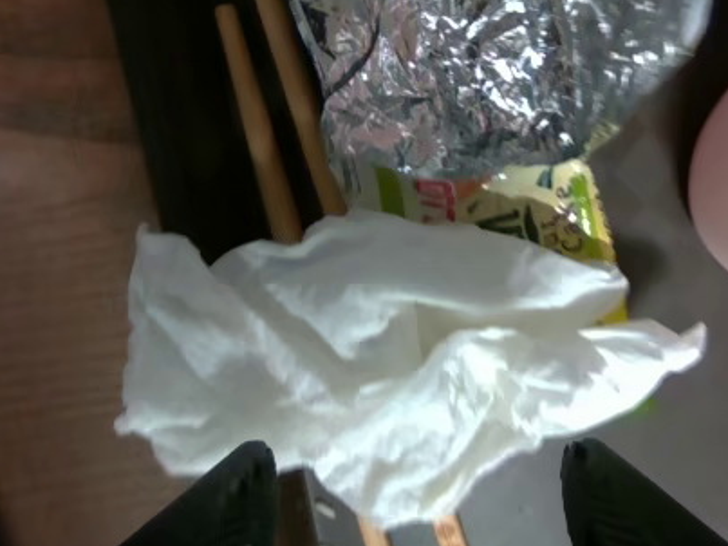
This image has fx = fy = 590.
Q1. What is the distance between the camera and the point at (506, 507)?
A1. 6.3 in.

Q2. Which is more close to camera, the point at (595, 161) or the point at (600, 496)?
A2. The point at (600, 496).

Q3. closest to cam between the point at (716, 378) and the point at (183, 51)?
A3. The point at (183, 51).

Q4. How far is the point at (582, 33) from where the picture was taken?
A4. 3.4 in.

